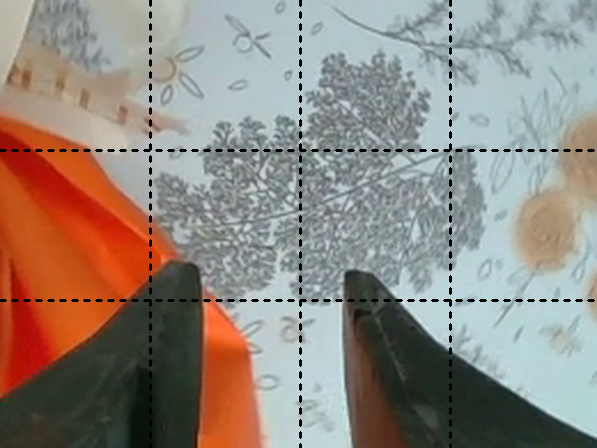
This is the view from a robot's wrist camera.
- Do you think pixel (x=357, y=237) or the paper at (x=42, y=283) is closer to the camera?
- The paper at (x=42, y=283).
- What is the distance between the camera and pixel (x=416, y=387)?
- Approximately 9.3 centimeters.
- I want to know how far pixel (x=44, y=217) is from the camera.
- Approximately 22.3 centimeters.
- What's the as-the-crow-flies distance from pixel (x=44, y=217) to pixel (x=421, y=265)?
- Approximately 15.5 centimeters.
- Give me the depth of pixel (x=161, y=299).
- Approximately 12.4 centimeters.
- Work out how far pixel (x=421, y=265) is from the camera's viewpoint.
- Approximately 33.3 centimeters.
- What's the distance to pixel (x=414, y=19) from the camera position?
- Approximately 34.0 centimeters.
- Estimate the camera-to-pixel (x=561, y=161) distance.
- Approximately 36.4 centimeters.
